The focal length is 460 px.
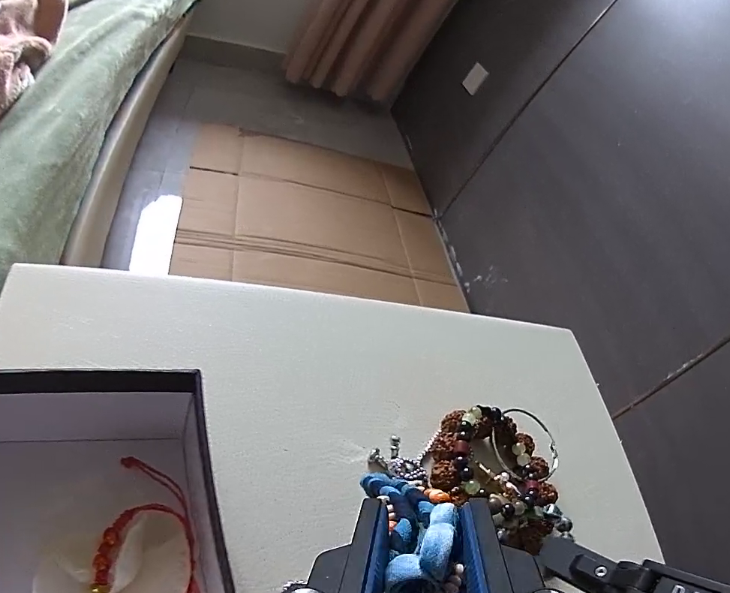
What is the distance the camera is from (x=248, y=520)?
0.188 m

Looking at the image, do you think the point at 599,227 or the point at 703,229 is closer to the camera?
the point at 703,229

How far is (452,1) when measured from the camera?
1.344 meters

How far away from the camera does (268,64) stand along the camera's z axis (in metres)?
1.508

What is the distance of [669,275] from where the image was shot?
636mm

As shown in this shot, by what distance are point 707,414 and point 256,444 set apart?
645mm

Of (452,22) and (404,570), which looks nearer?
(404,570)

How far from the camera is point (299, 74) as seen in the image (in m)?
1.437

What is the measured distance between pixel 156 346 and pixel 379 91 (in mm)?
1570

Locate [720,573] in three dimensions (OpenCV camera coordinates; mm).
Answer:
(514, 377, 429)

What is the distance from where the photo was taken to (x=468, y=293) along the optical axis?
111.7 centimetres

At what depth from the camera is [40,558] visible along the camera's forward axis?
0.435ft

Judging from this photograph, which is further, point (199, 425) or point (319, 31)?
point (319, 31)

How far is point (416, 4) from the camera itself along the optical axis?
132.4cm

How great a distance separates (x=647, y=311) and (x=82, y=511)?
2.565 feet

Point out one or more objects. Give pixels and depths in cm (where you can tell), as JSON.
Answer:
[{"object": "dark wall", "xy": [718, 170], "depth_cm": 56.8}, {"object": "blue fabric bracelet", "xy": [418, 558]}, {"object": "red string bracelet", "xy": [133, 569]}, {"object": "white table", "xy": [283, 382], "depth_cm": 24.6}]

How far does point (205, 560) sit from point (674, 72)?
96.7 cm

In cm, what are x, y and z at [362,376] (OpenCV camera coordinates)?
(-0.1, 4.7, 27.0)
